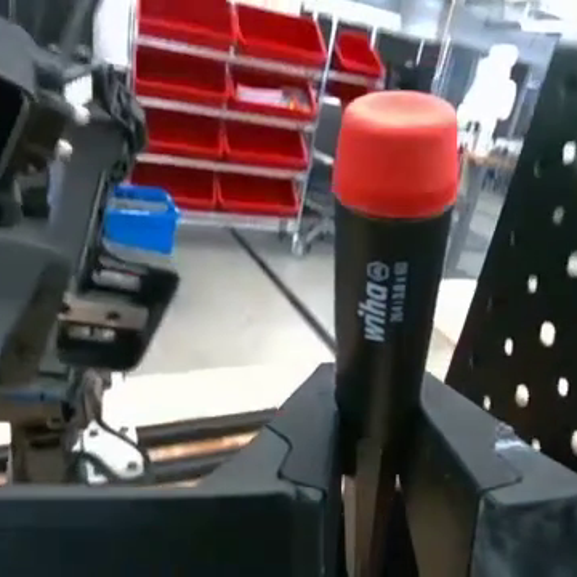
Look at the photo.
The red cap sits 55 mm from the camera.
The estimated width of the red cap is 14 mm.
